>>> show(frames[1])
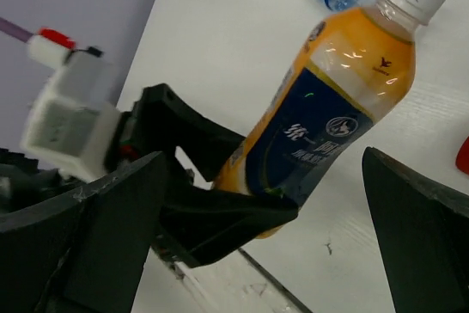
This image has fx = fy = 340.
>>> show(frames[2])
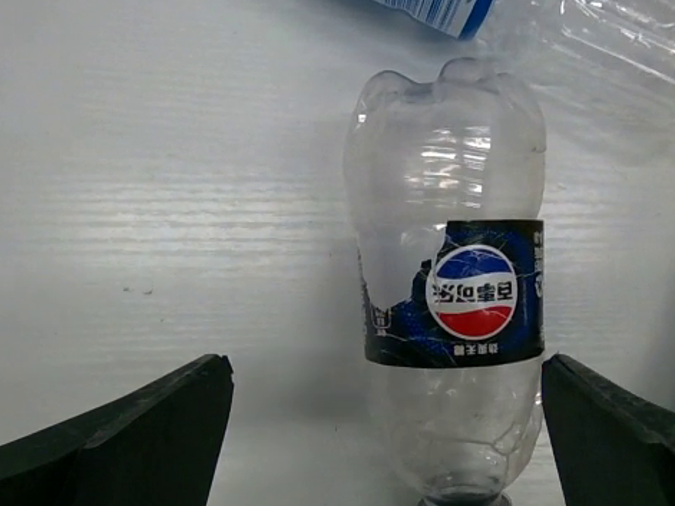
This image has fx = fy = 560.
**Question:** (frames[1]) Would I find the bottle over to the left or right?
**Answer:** right

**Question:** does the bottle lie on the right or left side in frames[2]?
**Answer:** right

